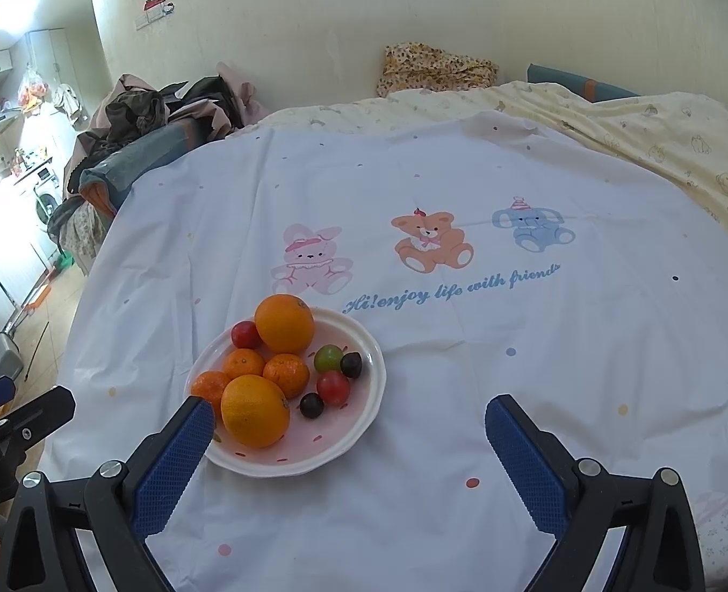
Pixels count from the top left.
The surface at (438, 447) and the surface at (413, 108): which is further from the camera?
the surface at (413, 108)

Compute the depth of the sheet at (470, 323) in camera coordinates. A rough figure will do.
33cm

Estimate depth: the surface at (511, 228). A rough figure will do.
44cm

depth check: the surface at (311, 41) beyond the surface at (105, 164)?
yes

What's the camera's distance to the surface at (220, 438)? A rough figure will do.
26cm

